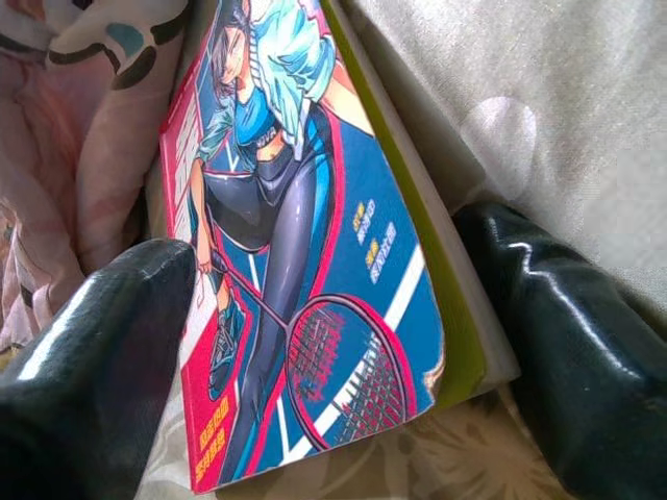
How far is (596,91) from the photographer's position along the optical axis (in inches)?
2.98

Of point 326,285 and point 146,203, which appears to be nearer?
point 326,285

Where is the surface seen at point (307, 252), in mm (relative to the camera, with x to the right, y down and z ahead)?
(-6, 2, 109)

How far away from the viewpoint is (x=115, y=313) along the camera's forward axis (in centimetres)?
6.3

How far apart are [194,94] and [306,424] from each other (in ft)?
0.618

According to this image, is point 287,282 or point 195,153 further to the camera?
point 195,153

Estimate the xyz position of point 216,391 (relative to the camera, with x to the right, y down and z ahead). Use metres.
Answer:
(-0.044, 0.055, 0.156)

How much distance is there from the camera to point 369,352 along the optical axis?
8.3 centimetres

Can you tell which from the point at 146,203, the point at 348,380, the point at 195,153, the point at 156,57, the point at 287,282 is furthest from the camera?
the point at 146,203

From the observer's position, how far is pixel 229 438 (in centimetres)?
14.1

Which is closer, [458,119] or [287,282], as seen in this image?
[458,119]

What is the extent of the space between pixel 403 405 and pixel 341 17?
10.3cm

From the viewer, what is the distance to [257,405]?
0.411 ft

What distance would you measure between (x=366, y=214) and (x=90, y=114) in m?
0.251

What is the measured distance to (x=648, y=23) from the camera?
6.9cm

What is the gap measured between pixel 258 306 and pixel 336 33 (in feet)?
0.272

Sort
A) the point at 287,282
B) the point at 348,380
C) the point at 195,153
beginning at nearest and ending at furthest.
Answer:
1. the point at 348,380
2. the point at 287,282
3. the point at 195,153

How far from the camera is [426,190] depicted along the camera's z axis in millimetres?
85

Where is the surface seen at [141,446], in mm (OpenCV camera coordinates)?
(-32, 34, 70)

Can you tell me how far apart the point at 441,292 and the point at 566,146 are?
3.7 centimetres

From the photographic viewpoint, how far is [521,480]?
77mm

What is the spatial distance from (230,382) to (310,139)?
3.48 inches

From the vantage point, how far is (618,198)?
0.073m
